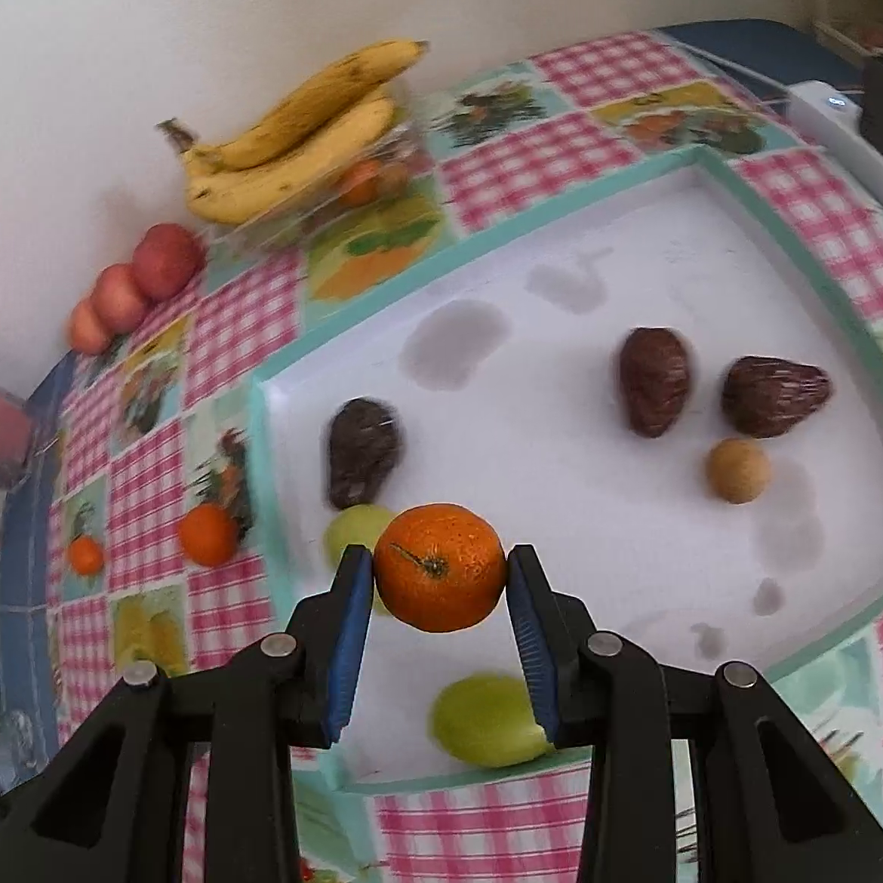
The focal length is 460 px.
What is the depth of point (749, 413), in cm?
14.8
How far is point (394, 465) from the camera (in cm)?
23.2
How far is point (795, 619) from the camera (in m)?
0.136
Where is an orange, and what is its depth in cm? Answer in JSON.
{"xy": [438, 559], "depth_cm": 10.9}
